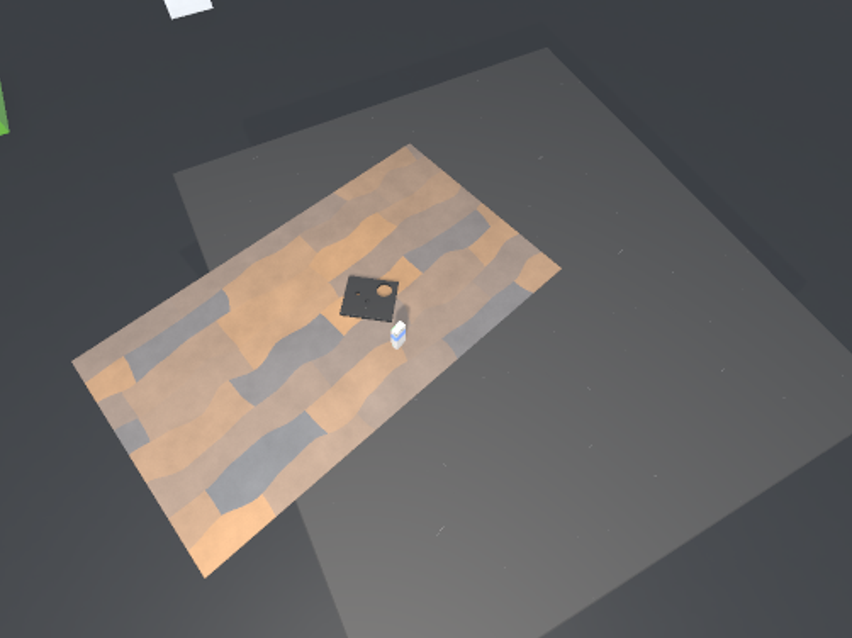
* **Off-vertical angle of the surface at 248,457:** 90 deg
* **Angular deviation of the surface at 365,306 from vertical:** 90 deg
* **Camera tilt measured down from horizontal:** 63 deg
